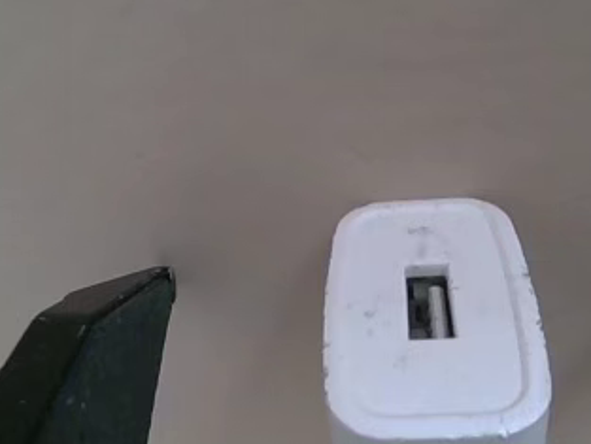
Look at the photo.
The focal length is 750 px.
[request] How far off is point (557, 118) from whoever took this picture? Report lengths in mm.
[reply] That's 91 millimeters.
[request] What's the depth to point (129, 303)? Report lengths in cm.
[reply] The depth is 8.7 centimeters.
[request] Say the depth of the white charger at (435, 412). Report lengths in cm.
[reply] 7.5 centimeters from the camera.
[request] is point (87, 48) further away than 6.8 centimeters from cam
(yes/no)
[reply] yes
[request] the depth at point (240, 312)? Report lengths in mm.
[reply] Looks like 113 millimeters.
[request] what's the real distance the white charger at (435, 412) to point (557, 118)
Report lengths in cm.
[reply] It comes to 4.1 centimeters.
